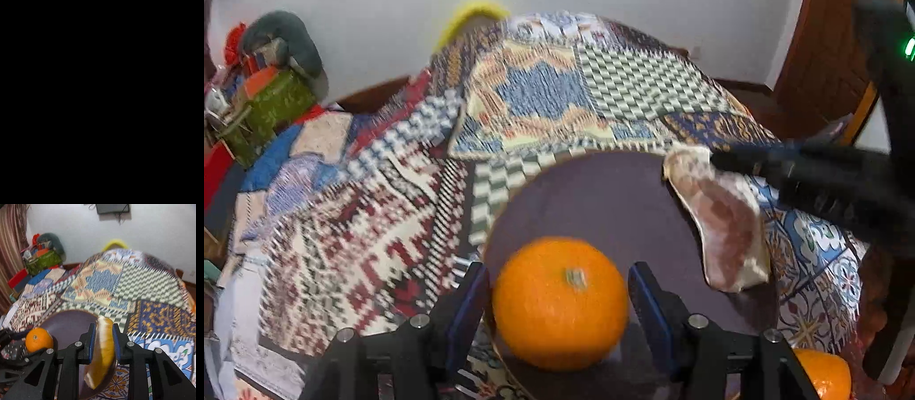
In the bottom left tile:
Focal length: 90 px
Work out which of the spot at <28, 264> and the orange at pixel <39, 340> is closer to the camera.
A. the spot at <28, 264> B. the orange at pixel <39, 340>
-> B
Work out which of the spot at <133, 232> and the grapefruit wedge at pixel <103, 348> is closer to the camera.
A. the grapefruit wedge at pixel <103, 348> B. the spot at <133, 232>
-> A
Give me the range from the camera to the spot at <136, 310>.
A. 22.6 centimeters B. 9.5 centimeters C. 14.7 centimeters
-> A
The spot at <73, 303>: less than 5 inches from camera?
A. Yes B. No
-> B
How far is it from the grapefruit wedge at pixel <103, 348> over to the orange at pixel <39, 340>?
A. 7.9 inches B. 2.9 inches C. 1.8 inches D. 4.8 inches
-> D
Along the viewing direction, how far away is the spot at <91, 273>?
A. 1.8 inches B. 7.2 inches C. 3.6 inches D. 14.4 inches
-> D
